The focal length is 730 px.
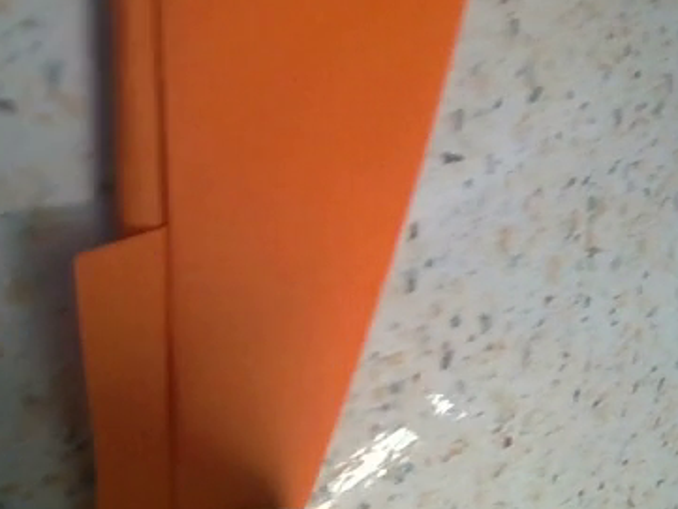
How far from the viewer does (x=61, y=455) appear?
72 millimetres

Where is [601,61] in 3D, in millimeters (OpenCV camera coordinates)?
(44, -32, 128)

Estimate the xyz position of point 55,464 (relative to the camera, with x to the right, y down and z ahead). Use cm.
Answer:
(-2.9, 2.1, 7.2)

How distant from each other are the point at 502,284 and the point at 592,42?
4.3cm

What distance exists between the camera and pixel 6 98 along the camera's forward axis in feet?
0.204

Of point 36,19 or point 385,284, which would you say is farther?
point 385,284

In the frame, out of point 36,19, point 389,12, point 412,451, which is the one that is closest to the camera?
point 36,19

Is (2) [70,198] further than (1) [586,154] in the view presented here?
No

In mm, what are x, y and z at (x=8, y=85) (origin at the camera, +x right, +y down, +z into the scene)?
(-29, -15, 62)

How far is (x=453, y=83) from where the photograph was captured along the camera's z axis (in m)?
0.103

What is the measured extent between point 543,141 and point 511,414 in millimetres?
47

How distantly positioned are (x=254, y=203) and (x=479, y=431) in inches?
2.58

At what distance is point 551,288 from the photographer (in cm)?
13.1

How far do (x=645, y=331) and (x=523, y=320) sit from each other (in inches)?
1.90

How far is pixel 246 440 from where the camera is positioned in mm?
85

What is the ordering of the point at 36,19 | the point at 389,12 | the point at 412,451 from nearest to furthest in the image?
1. the point at 36,19
2. the point at 389,12
3. the point at 412,451

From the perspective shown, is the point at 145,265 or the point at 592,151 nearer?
the point at 145,265

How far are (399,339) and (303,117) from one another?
38mm

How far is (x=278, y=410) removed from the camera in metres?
0.087

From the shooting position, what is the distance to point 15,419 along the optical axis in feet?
0.223

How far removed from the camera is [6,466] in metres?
0.068

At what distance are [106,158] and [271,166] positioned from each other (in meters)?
0.018

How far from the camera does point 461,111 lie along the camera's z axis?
0.105 metres
